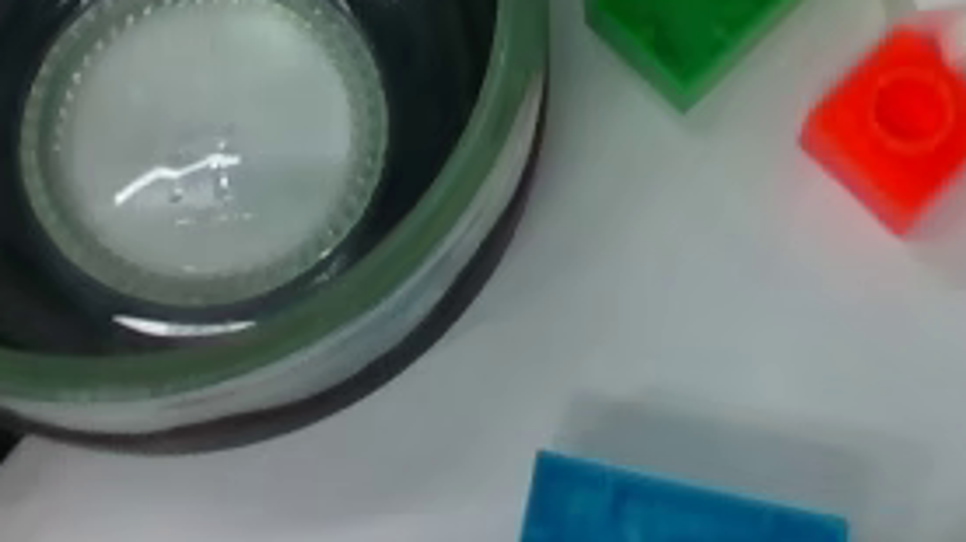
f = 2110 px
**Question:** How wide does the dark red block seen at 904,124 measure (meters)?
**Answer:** It measures about 0.017 meters.

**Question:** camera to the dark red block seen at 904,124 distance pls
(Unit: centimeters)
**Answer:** 22.6 centimeters or so.

